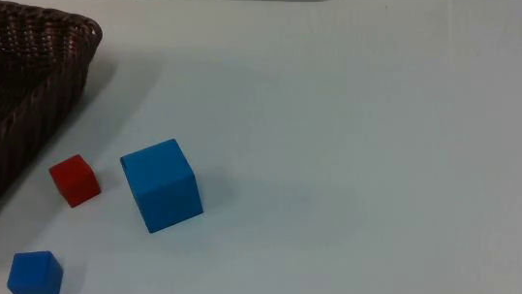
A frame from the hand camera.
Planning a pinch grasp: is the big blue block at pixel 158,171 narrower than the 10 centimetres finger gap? Yes.
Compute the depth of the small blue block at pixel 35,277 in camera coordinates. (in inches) Around 17.4 inches.
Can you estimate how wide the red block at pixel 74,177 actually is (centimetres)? Around 3.2 centimetres.
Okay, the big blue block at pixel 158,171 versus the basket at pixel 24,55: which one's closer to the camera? The big blue block.
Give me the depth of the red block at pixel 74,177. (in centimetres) Around 50.7 centimetres.
